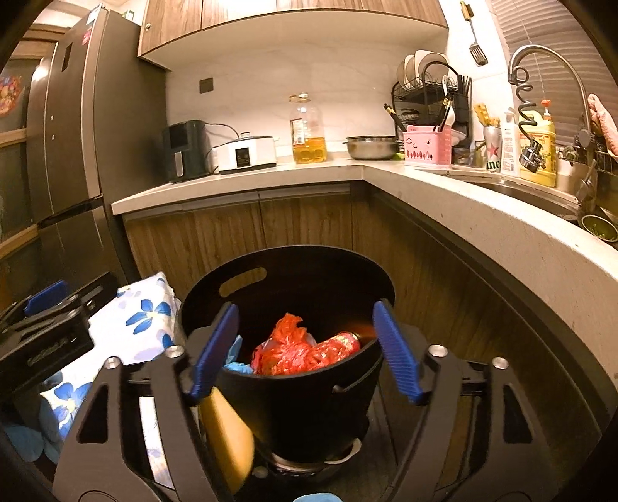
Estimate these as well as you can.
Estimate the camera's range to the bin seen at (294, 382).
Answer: Approx. 13.7 cm
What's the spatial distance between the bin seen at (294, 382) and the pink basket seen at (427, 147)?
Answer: Approx. 67.7 cm
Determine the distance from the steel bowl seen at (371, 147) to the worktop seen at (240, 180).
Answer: Approx. 60.7 cm
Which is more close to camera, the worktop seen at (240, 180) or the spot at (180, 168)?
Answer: The worktop seen at (240, 180)
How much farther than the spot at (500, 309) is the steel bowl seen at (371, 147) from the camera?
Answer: Approx. 77.6 cm
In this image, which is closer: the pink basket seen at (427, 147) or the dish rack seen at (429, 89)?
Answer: The pink basket
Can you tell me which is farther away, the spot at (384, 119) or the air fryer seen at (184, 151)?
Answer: The spot at (384, 119)
